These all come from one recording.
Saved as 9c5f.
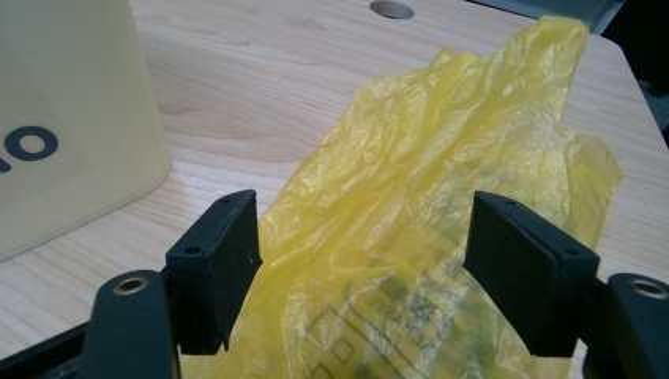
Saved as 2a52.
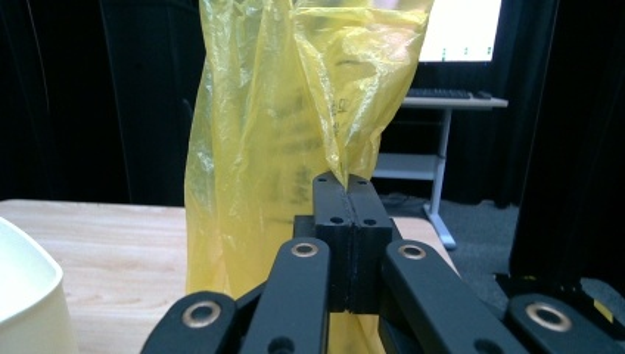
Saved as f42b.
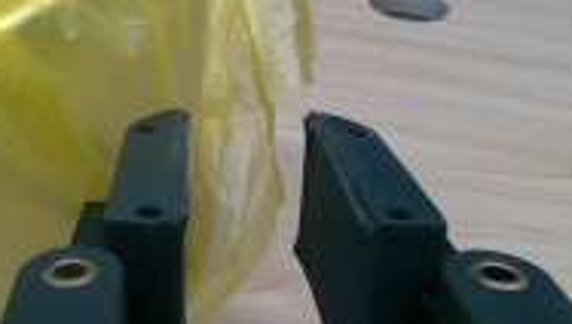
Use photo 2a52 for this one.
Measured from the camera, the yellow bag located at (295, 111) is 13.4cm away.
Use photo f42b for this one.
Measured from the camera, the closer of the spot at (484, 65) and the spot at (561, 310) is the spot at (561, 310).
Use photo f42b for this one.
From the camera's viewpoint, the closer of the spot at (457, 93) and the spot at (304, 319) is the spot at (304, 319).
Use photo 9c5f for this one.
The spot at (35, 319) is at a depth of 13.3cm.
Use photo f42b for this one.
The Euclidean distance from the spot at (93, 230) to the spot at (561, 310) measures 5.1cm.
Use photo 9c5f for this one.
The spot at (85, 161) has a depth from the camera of 14.2cm.
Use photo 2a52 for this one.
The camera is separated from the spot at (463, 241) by 166.3cm.
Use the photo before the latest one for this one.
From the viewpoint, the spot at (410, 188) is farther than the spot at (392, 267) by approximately 205.8cm.
